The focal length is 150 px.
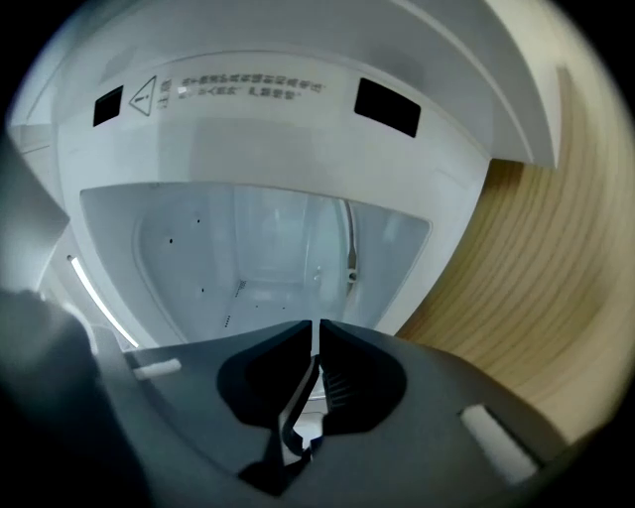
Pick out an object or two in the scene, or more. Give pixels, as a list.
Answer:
- pale strip [301,396]

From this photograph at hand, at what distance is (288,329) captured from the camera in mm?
85

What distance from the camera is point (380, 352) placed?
0.198 ft

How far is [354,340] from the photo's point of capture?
0.237 ft
